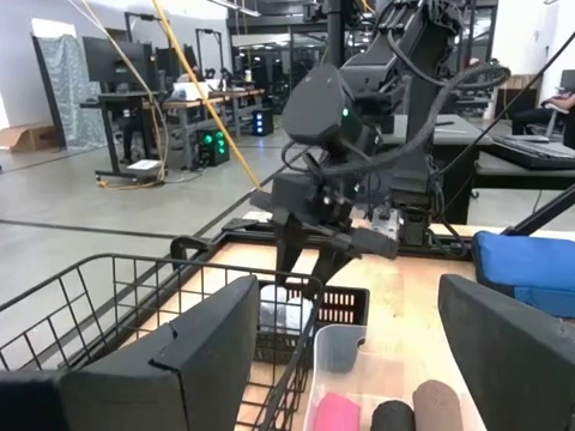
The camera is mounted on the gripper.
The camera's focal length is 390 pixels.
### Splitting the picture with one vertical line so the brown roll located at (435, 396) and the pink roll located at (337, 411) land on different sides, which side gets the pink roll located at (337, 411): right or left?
Left.

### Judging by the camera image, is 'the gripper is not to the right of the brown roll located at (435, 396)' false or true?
True.

